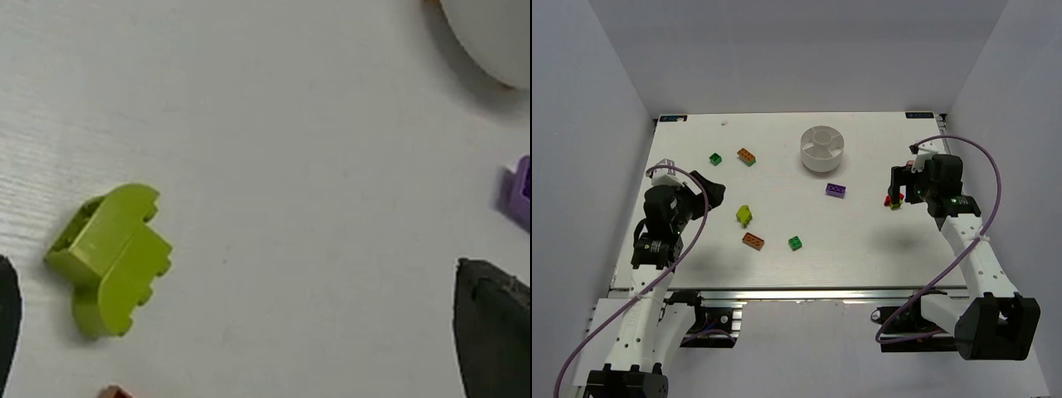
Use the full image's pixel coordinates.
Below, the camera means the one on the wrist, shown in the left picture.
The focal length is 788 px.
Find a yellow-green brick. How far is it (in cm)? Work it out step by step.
Position in the image: (108, 258)
Endpoints: (72, 311), (157, 195)
Size in the image = sqrt((157 - 72)**2 + (311 - 195)**2) = 144 px
True size ~ 6.3 cm
Depth = focal length * true size / size in the image = 788 * 6.3 / 144 = 34.5 cm
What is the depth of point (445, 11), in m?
0.508
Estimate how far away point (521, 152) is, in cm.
54.9
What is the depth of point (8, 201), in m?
0.344
